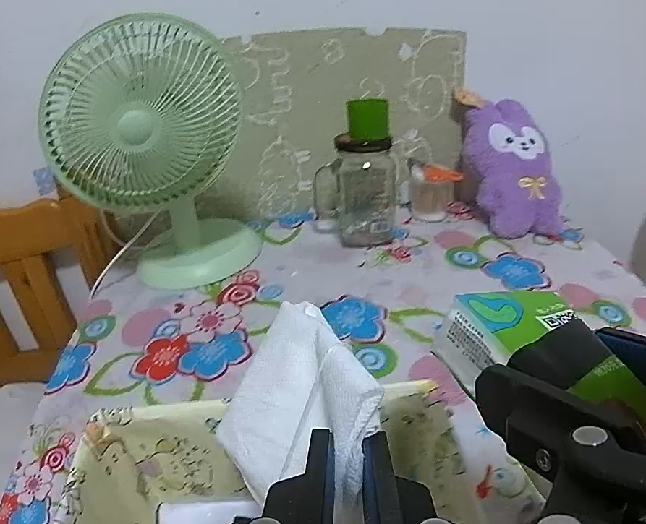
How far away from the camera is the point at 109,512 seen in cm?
19.3

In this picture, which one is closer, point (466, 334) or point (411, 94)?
point (466, 334)

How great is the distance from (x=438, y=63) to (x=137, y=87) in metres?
0.44

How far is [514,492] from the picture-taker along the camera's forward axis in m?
0.25

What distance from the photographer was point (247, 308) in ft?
1.56

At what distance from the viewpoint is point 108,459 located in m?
0.21

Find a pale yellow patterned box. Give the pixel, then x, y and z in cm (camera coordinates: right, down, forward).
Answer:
(121, 452), at (-11.8, 10.5, 22.1)

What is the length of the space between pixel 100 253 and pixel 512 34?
72.6cm

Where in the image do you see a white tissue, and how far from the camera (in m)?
(298, 394), 0.139 m

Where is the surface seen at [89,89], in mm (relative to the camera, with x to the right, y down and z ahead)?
(-223, -174, 365)

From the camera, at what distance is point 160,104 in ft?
1.26

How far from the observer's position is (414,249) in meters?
0.56

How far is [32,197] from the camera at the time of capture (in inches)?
24.09

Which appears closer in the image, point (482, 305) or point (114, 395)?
point (482, 305)

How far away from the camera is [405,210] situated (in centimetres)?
68.0

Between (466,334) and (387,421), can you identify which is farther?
(387,421)

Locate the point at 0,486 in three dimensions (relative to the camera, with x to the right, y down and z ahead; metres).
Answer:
(-0.360, 0.227, 0.345)

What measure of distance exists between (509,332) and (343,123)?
22.61 inches

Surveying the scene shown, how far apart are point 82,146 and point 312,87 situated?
0.34m
